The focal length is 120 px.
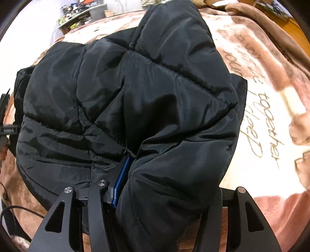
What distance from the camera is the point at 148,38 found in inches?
4.08

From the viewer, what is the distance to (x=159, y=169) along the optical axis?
70 mm

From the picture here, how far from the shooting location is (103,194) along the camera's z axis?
6.5 cm

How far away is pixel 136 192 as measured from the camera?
0.213 feet

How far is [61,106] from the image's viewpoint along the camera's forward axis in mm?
130

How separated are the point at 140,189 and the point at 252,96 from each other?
28.0 cm

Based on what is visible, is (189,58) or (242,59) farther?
(242,59)

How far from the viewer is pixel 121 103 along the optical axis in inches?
4.88

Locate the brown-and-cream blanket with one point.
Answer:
(271, 108)

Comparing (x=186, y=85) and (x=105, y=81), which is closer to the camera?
(x=186, y=85)

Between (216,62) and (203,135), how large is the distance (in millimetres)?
66

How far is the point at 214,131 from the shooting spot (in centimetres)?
7.8

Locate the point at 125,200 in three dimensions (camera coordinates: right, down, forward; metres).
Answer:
(-0.019, 0.044, 0.064)

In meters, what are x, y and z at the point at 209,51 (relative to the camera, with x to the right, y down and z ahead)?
(0.050, -0.072, 0.085)

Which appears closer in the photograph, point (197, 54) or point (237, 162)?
point (197, 54)

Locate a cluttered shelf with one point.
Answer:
(81, 13)

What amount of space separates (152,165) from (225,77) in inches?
3.57

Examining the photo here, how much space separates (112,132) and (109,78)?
63 mm

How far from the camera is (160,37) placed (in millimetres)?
98
